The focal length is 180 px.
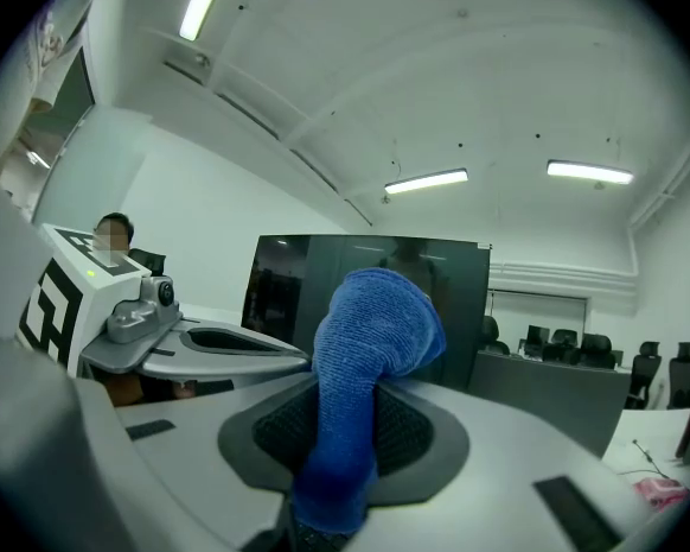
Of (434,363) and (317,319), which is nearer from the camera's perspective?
(434,363)

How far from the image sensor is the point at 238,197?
2.142 meters

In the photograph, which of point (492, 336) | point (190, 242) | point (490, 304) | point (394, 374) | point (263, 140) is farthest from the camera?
point (490, 304)

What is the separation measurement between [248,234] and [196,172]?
3.547 feet

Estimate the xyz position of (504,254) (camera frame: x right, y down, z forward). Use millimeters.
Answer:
(2440, -357, 2210)

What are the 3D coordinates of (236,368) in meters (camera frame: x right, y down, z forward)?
(-0.059, 0.050, 0.082)

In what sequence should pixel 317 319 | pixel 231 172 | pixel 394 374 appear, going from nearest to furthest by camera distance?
pixel 394 374 → pixel 317 319 → pixel 231 172

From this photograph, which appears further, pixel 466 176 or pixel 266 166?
pixel 266 166

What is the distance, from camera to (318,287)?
41.5 centimetres

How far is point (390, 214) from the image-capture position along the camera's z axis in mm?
3971

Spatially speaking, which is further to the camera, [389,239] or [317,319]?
[317,319]

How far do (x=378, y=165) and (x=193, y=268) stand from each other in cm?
311.5

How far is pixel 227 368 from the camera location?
8.0 cm

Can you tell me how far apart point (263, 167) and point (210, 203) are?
99.2cm

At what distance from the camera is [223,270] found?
2014 millimetres

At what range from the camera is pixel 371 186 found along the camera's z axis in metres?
3.032

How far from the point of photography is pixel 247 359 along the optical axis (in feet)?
0.308

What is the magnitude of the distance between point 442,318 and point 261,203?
2747mm

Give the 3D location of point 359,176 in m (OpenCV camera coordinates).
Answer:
(0.277, -1.873, 3.134)

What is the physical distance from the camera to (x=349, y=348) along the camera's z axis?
0.089 meters

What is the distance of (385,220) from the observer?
13.516 feet

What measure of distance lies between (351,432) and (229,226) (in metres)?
2.606

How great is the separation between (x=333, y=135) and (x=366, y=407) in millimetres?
3177
